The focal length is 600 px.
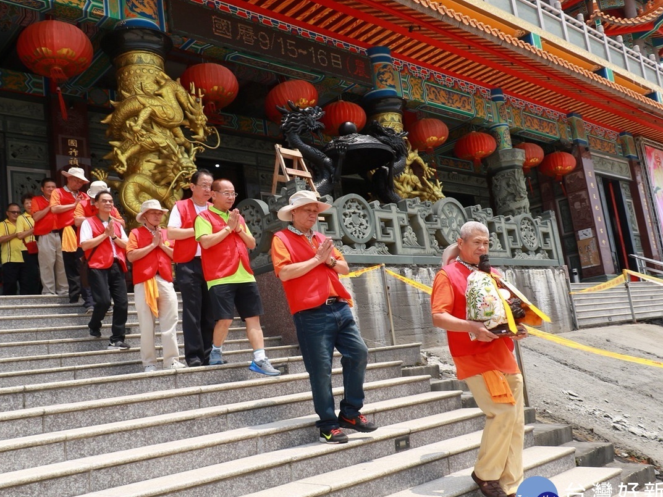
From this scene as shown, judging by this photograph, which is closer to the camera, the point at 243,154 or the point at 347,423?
the point at 347,423

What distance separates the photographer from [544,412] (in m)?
5.28

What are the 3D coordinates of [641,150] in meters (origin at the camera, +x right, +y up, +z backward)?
(9.22, 2.90, -17.83)

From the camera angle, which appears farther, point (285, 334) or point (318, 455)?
point (285, 334)

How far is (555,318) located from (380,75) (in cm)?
524

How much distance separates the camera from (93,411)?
3512 mm

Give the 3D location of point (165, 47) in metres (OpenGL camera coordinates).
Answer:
(-2.31, 2.79, -8.36)

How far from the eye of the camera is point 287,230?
4.02 metres

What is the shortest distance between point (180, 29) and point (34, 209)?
320 cm

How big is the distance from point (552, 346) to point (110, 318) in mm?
5416

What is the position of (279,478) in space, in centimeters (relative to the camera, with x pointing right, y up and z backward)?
(-28, -124, -321)

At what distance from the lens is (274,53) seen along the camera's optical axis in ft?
31.1

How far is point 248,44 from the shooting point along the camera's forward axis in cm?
919

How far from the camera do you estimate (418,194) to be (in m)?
11.1

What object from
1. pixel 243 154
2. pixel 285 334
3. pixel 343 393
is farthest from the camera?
pixel 243 154

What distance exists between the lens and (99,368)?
452 centimetres

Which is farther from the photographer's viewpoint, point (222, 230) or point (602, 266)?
point (602, 266)

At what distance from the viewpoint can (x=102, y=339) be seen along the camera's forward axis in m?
5.29

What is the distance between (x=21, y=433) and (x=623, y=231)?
56.8ft

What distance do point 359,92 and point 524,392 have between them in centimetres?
722

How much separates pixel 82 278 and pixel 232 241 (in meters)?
4.57

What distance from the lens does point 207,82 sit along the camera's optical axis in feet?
28.5

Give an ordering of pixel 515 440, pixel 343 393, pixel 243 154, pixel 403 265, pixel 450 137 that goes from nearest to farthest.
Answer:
pixel 515 440 → pixel 343 393 → pixel 403 265 → pixel 243 154 → pixel 450 137
